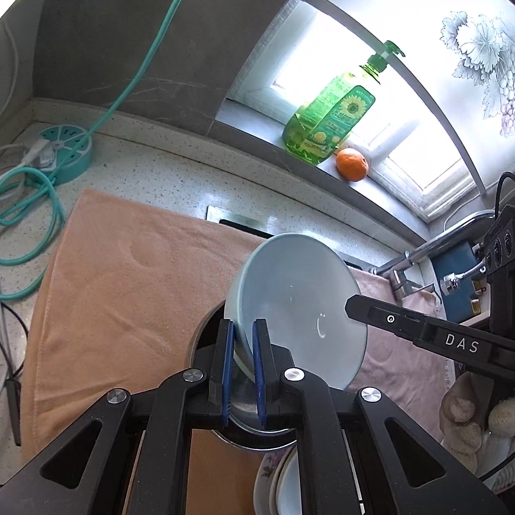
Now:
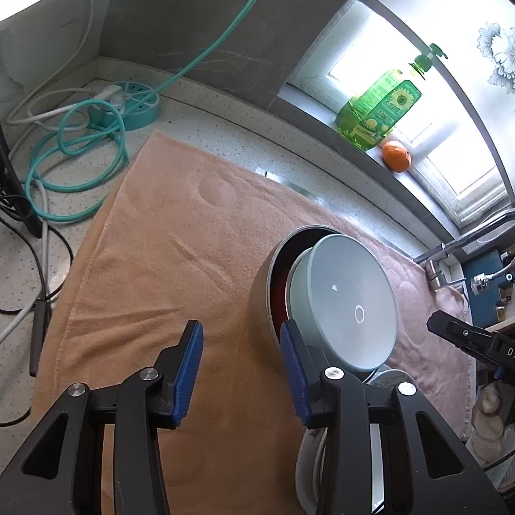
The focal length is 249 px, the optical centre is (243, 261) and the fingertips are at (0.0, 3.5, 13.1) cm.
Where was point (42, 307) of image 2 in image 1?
[12, 386]
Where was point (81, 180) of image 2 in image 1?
[24, 249]
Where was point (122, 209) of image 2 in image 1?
[59, 288]
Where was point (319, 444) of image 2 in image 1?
[272, 481]
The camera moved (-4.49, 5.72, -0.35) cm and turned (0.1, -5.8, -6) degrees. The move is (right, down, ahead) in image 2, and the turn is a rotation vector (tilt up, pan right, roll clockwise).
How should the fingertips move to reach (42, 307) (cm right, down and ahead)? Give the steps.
Same point in image 1: (12, 386)
Lens distortion: too large to triangulate
Estimated depth ≈ 16.0 cm
Right of the camera ≈ -17.3 cm
Down from the camera ≈ 3.9 cm
Offset = (right, down, depth) − fingertips = (-17.3, 3.9, 16.0) − (0.0, 3.5, 13.1) = (-17.3, 0.4, 2.9) cm
Is that point where the fingertips would close? no
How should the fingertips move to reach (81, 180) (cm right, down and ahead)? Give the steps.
Same point in image 1: (24, 249)
Lens distortion: too large to triangulate
Estimated depth ≈ 24.1 cm
Right of the camera ≈ -19.4 cm
Down from the camera ≈ -9.7 cm
Offset = (right, down, depth) − fingertips = (-19.4, -9.7, 24.1) − (0.0, 3.5, 13.1) = (-19.4, -13.2, 11.0) cm
Is that point where the fingertips would close? no
